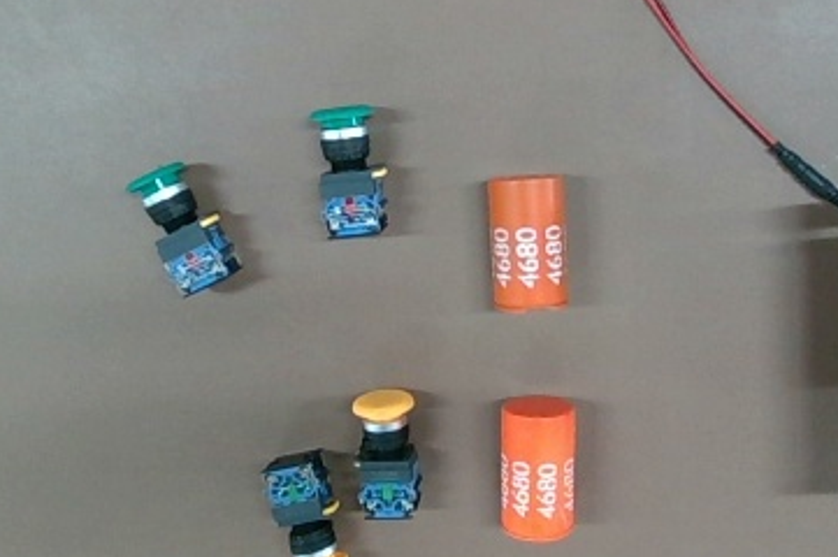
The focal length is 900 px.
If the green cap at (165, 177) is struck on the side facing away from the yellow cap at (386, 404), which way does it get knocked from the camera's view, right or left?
right
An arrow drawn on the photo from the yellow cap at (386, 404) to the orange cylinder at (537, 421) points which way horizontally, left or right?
right
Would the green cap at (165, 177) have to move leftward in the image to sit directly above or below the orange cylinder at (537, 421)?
no
